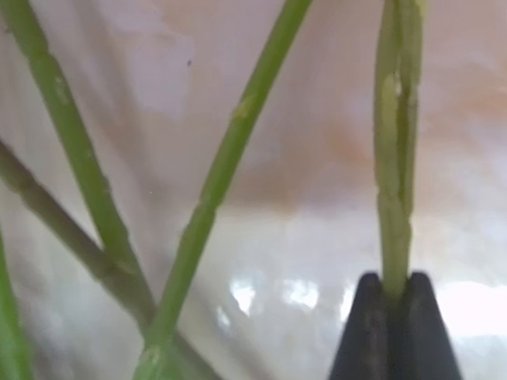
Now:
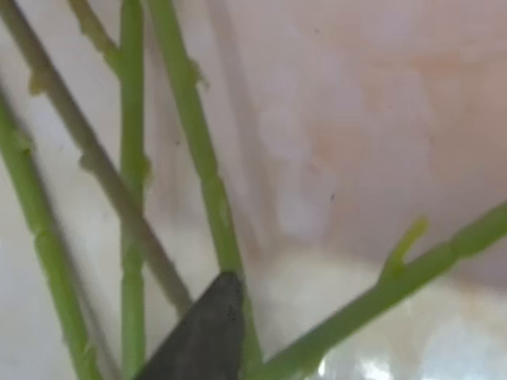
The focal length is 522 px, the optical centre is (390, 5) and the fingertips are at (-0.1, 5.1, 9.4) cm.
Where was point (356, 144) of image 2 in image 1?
[208, 5]
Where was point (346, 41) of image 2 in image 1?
out of view
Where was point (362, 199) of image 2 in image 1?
[220, 60]
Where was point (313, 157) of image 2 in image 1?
[164, 25]
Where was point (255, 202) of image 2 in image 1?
[105, 79]
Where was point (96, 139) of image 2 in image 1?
out of view
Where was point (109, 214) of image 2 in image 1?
out of view
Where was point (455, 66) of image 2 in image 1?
out of view
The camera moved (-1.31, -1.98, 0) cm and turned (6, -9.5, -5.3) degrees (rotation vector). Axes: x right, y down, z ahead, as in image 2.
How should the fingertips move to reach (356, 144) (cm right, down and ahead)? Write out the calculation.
Same point in image 1: (208, 5)
Lens distortion: small, but non-square pixels can throw off triangulation
Depth: about 11.6 cm
Right of the camera: about -0.8 cm
Down from the camera: about 2.9 cm
Offset = (right, down, depth) - fingertips = (-0.8, 2.9, 11.6) - (-0.1, 5.1, 9.4) = (-0.7, -2.2, 2.2) cm
Is that point where the fingertips would close? no
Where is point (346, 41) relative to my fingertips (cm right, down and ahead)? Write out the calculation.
Same point in image 1: out of view, so can't triangulate
Depth: about 11.6 cm
Right of the camera = (x - centre x) * depth / focal length = (346 - 390) * 11.6 / 522 = -1.0 cm
Down from the camera = (y - centre y) * depth / focal length = (41 - 5) * 11.6 / 522 = 0.8 cm
Offset = (right, down, depth) - fingertips = (-1.0, 0.8, 11.6) - (-0.1, 5.1, 9.4) = (-0.9, -4.3, 2.2) cm
Is that point where the fingertips would close? no
